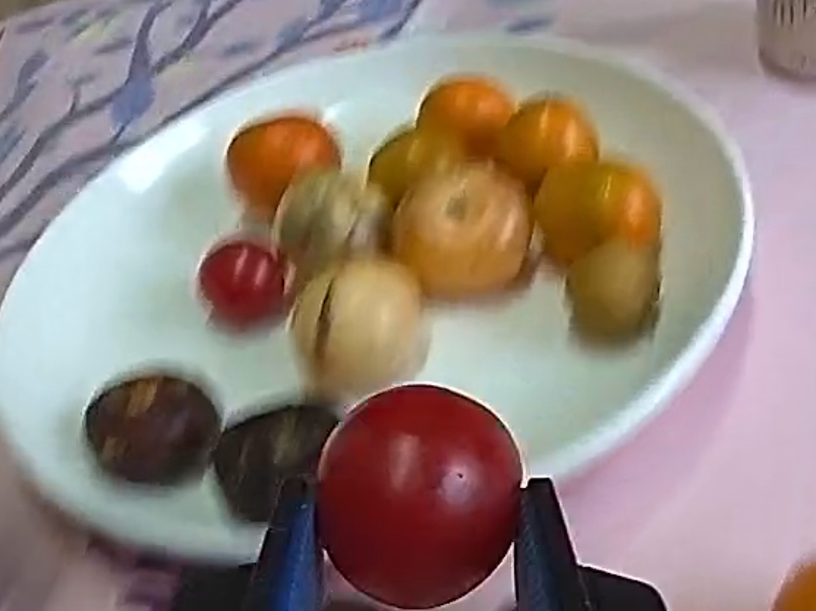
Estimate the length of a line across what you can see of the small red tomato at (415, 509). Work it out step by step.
True span ≈ 3.1 cm
Endpoints: (400, 608), (434, 387)
Span in pixels = √((434 − 400)² + (608 − 387)²) = 224 px
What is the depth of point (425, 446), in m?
0.116
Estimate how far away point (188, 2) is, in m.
0.583
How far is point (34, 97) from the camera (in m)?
0.527
